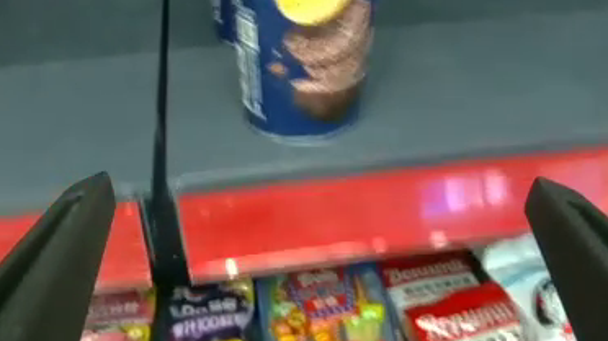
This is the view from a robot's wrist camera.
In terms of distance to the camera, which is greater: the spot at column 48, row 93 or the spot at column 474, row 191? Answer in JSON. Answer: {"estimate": "spot at column 48, row 93"}
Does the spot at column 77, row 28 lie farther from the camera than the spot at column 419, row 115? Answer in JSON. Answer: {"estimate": true}
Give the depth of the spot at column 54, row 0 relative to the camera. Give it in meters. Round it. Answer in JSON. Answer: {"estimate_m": 0.42}
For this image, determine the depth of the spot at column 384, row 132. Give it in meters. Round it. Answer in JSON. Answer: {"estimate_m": 0.28}
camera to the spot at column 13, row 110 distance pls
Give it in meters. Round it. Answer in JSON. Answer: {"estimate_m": 0.31}
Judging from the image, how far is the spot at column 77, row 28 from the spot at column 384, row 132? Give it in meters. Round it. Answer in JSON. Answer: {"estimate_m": 0.24}
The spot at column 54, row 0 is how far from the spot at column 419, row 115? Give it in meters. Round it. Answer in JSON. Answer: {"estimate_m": 0.30}
